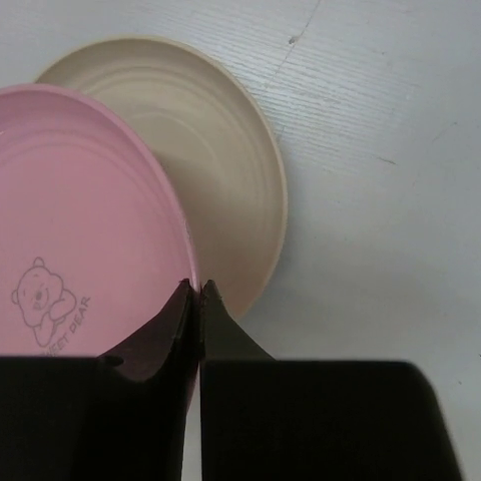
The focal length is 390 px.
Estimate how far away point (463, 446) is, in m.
0.270
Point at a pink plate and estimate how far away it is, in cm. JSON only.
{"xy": [26, 221], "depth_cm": 19.5}
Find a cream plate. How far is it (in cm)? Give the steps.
Location: (215, 150)
Endpoints: (103, 41), (280, 252)
Apparent size = sqrt((280 - 103)**2 + (252 - 41)**2) = 275 px
True size ~ 17.1 cm
Depth = focal length * true size / apparent size = 390 * 17.1 / 275 = 24.3 cm
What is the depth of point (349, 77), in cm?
24.1
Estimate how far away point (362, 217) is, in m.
0.255
